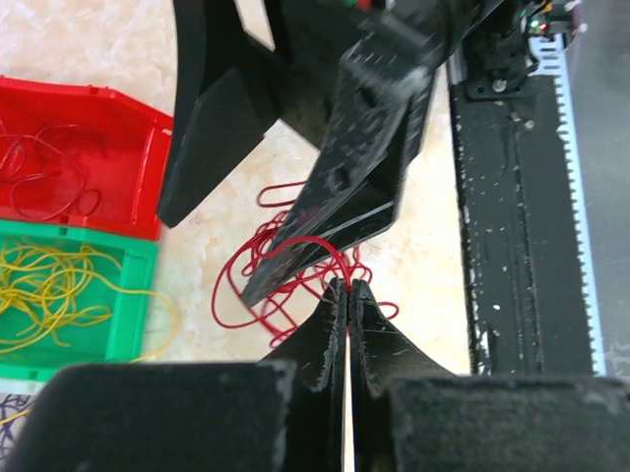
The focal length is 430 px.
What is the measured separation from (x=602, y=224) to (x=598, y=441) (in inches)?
18.95

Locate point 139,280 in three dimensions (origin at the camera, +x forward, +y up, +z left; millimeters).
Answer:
(391, -40, 155)

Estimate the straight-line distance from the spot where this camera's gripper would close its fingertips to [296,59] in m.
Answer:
0.091

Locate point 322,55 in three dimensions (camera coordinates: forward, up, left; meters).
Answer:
(0.150, 0.064, -0.003)

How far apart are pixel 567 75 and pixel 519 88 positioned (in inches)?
2.42

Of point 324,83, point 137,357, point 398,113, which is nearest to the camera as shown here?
point 398,113

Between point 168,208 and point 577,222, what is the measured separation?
404 mm

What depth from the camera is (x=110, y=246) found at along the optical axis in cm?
37.1

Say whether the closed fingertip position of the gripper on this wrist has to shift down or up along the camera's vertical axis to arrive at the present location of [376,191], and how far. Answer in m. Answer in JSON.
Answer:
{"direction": "up", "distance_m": 0.039}

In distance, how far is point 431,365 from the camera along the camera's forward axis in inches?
3.09

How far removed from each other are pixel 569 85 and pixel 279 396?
1.732 feet

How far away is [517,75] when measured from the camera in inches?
17.21

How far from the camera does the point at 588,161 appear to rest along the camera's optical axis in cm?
43.0

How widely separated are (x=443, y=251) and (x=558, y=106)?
0.205m

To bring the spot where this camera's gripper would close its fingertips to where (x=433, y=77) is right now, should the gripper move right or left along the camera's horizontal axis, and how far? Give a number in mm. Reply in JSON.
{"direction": "right", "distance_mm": 22}

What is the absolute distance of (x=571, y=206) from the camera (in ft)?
1.386

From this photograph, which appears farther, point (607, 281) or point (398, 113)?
point (607, 281)

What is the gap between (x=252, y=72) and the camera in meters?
0.190

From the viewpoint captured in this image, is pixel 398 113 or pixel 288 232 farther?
pixel 288 232

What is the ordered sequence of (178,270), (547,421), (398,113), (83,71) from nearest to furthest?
(547,421) < (398,113) < (178,270) < (83,71)

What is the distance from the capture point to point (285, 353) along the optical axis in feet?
0.284

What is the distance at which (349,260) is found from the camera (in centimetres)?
42.1

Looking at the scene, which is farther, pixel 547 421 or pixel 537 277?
pixel 537 277

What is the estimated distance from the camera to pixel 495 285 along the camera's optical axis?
417 millimetres

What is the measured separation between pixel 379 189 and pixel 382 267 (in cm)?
25.2

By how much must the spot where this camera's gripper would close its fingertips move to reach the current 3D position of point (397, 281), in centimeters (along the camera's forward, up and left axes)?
(27.4, -2.6, -7.1)

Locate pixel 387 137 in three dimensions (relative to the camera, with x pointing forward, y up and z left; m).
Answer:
(0.127, 0.030, -0.022)
